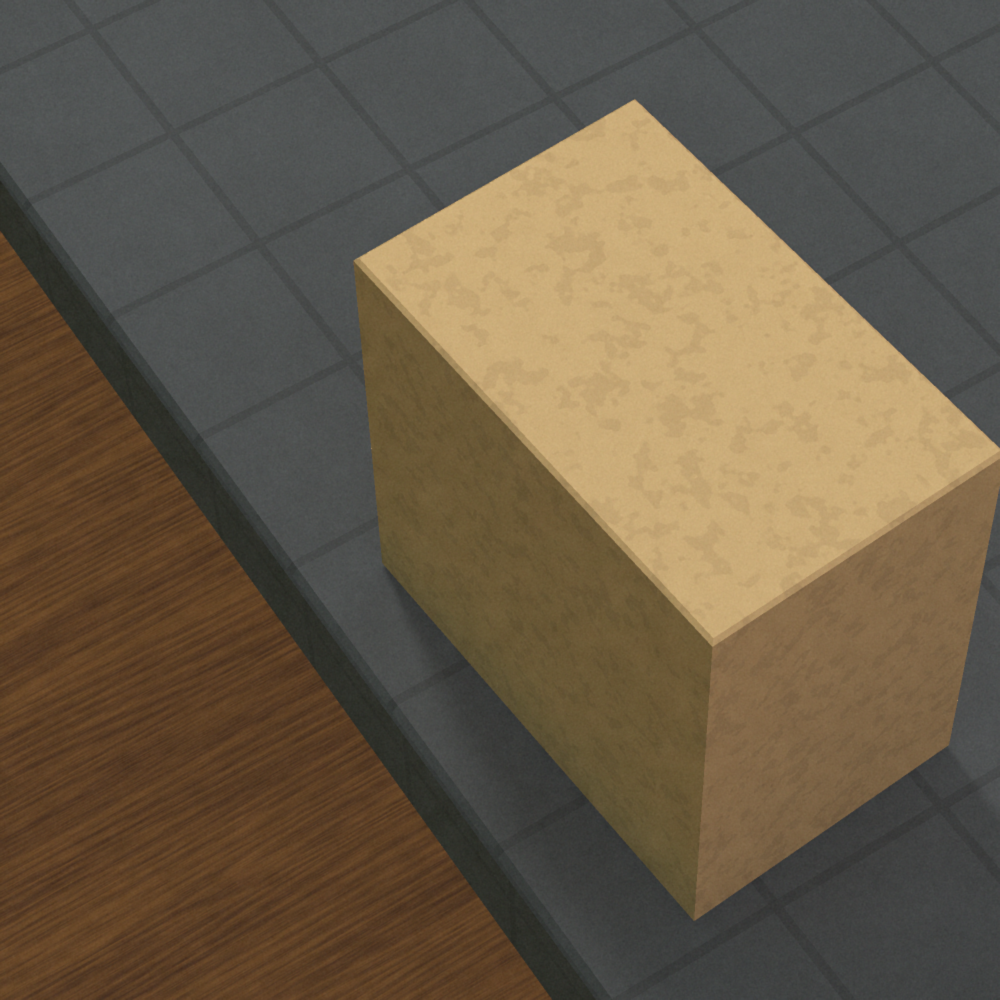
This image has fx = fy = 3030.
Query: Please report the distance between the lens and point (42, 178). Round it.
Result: 67 centimeters or so.
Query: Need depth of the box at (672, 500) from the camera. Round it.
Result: 50 centimeters from the camera.
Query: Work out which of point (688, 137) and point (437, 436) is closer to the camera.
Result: Point (437, 436) is closest.
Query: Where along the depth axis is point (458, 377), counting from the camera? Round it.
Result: Roughly 51 centimeters.
